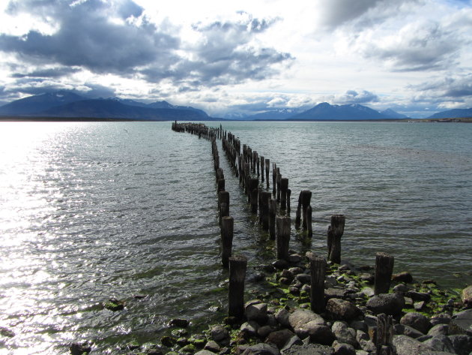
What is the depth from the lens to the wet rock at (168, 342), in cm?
706.2
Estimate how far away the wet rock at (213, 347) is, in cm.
677.7
